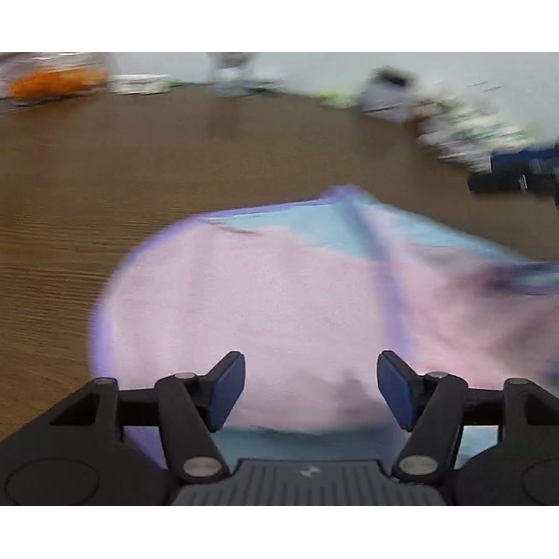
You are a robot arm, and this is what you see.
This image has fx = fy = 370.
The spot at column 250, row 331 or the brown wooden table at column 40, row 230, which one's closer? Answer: The spot at column 250, row 331 is closer.
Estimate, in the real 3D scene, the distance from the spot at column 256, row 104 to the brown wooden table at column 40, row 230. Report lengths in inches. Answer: My estimate is 17.2 inches.
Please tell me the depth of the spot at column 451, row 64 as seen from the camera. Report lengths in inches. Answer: Estimated at 26.1 inches.
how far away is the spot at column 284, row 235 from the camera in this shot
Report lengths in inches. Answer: The spot at column 284, row 235 sits about 12.2 inches away.
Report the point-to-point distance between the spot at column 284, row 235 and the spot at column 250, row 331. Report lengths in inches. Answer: Around 4.2 inches.
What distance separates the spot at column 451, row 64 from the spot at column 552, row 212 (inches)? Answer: About 16.7 inches.
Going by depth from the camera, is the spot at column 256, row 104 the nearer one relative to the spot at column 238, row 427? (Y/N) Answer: N
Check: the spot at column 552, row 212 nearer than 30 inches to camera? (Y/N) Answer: Y
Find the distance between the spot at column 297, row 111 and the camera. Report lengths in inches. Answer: It's about 23.1 inches away.
